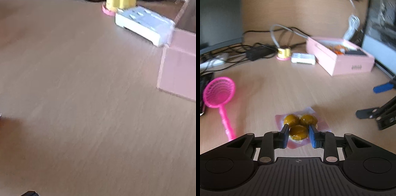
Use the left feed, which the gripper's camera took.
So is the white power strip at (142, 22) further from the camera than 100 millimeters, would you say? yes
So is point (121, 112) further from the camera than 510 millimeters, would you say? no
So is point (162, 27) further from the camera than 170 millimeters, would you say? yes
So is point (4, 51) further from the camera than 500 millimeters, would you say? no
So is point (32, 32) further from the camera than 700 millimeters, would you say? no
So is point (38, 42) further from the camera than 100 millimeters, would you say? yes
